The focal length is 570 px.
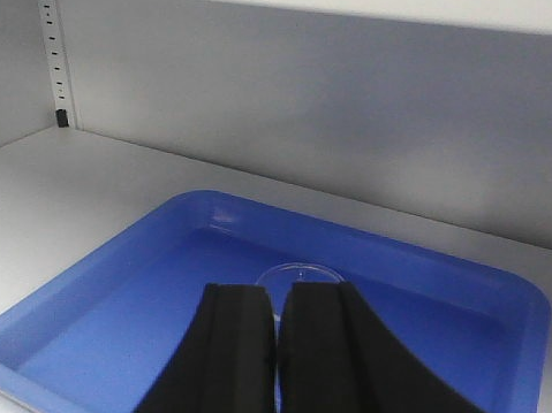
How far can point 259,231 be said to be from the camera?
0.53 m

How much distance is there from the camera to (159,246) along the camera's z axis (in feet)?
1.67

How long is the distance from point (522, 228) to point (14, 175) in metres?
0.54

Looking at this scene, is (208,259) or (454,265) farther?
(208,259)

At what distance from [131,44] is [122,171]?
15.4 cm

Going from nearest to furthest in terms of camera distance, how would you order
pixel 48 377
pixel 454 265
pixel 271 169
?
1. pixel 48 377
2. pixel 454 265
3. pixel 271 169

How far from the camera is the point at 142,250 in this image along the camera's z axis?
49.2 centimetres

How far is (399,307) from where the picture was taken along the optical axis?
45.4cm

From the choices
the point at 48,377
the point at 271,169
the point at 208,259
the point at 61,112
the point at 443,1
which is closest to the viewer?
the point at 443,1

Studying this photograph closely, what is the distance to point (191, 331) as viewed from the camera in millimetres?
100

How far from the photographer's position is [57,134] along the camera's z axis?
2.468 ft

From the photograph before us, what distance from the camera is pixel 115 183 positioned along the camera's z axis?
25.03 inches

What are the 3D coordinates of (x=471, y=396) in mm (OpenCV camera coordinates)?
(128, 124, 383)

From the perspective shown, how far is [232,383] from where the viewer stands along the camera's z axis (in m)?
0.08

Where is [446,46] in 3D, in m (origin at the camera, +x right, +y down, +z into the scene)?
(0.153, -0.144, 0.506)

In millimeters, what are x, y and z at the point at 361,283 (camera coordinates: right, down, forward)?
(71, 64, 477)

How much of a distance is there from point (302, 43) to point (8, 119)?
15.51 inches

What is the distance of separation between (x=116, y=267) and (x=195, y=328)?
1.260ft

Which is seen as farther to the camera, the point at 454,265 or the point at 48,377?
the point at 454,265

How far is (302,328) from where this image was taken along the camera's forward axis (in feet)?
0.32

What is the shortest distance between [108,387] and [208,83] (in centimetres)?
37.1

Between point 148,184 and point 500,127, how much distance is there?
1.210 feet

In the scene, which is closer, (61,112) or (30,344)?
(30,344)
